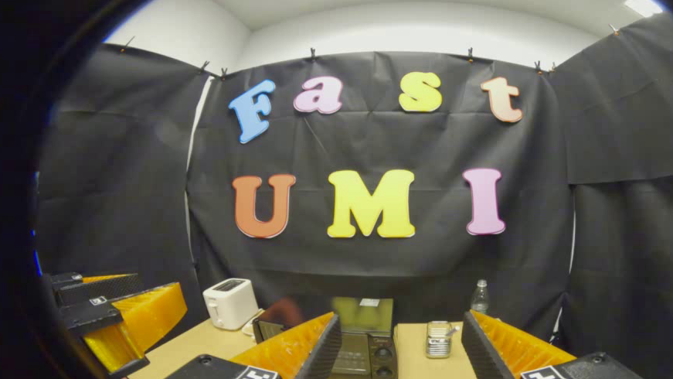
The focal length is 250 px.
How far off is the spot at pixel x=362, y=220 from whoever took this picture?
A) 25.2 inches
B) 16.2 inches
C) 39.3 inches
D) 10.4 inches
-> C
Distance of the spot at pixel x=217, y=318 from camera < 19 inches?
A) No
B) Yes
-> A
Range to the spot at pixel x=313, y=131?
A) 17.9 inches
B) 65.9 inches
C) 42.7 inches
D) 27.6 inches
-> C
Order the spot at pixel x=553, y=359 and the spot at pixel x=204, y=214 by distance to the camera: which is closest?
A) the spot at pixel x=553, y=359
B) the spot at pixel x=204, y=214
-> A
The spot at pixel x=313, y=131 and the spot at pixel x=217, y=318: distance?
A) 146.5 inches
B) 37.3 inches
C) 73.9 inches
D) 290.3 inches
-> B
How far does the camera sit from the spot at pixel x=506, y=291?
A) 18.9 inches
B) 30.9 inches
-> B
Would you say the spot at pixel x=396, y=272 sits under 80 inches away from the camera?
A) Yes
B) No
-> A
